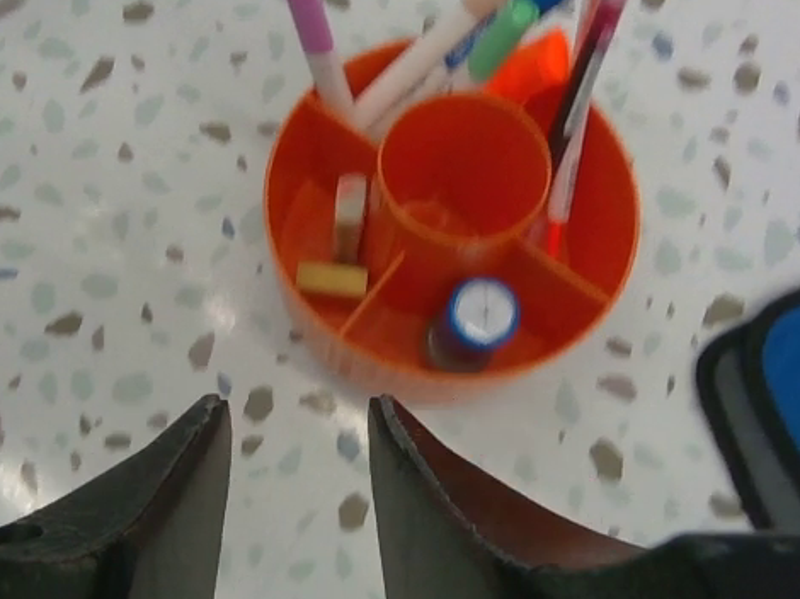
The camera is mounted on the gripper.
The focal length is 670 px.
1. If we only count the gripper's forward direction, how far is the green marker from the fingertips? Roughly is fine. Tell me briefly.
14 centimeters in the pointing direction.
